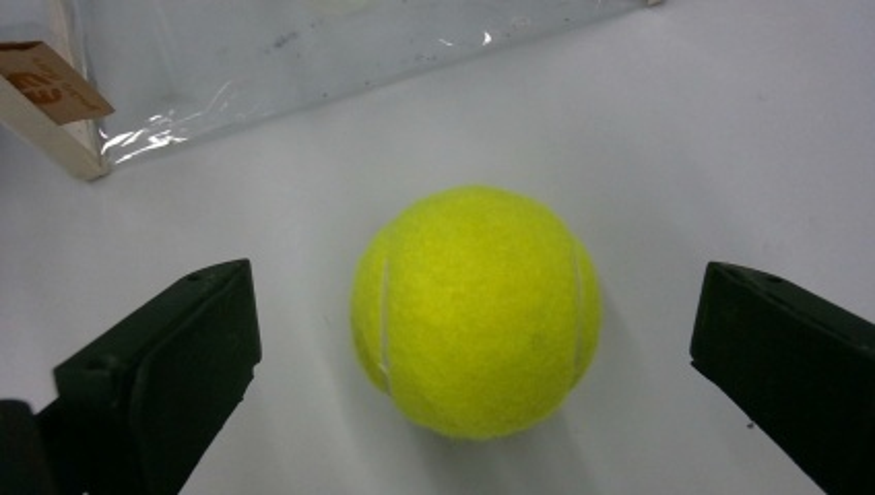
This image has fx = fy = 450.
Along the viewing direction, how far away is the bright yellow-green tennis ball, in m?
That's 0.093 meters.
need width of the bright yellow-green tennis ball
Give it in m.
It's about 0.060 meters across.
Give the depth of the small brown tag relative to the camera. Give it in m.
Roughly 0.134 meters.
